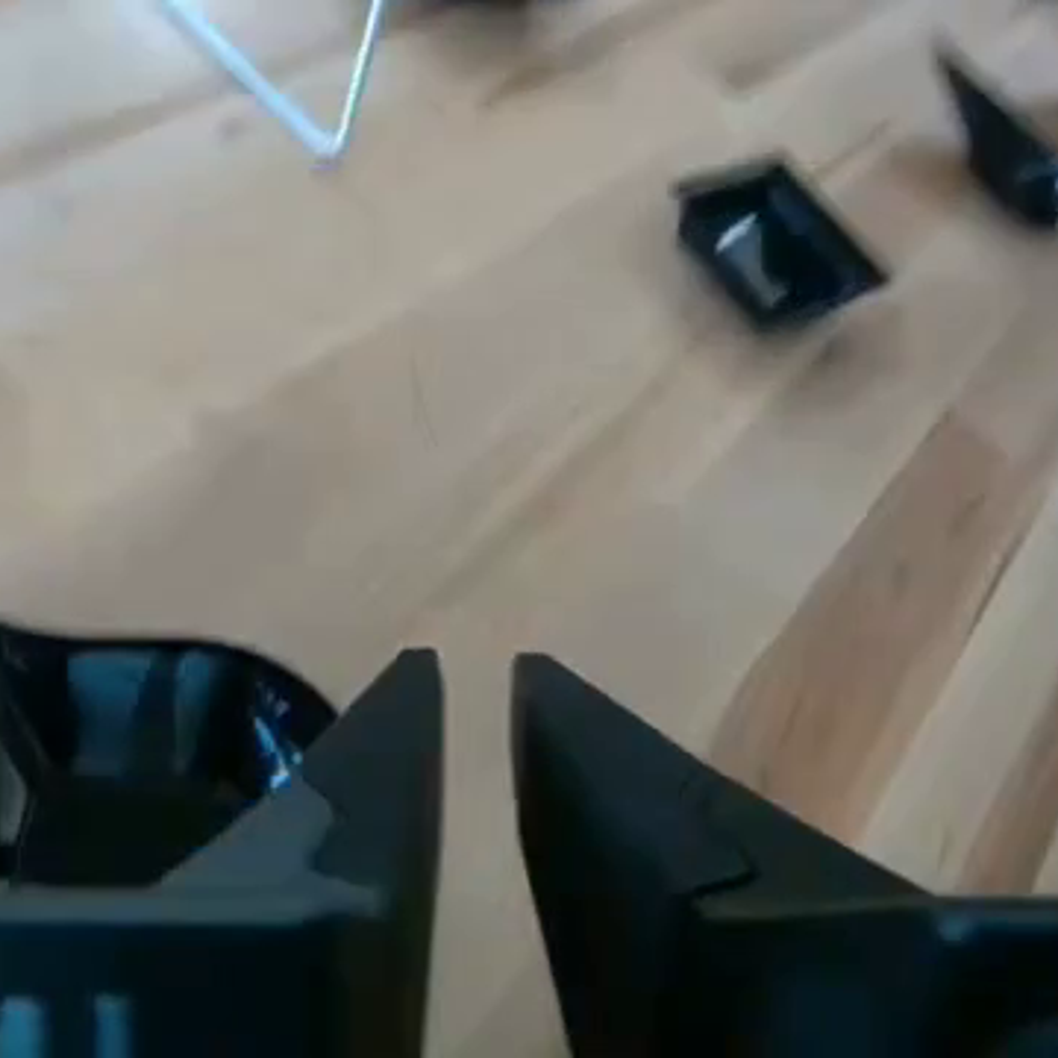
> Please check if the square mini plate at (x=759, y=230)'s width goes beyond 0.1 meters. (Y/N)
N.
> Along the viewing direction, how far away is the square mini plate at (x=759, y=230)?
The square mini plate at (x=759, y=230) sits about 327 millimeters away.
